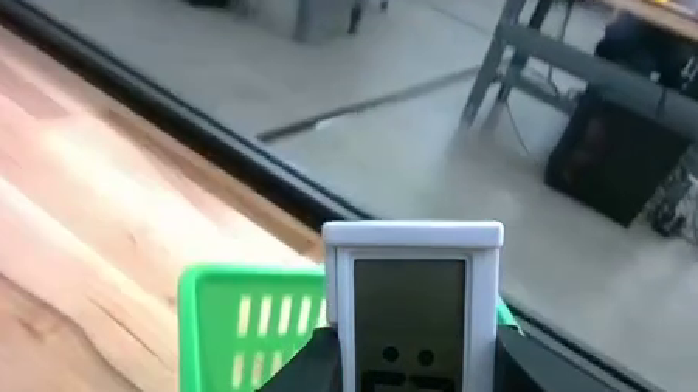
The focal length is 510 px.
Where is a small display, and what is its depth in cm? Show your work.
Location: (407, 288)
Opposite edges: (355, 370), (463, 370)
Size in pixels = 463 - 355 = 108 px
Real size: about 2.2 cm
Distance from the camera = focal length * real size / size in pixels = 510 * 2.2 / 108 = 10.4 cm
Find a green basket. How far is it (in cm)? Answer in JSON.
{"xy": [252, 310], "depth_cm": 17.0}
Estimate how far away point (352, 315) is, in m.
0.104
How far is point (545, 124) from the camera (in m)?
2.997
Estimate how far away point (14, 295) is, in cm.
19.8
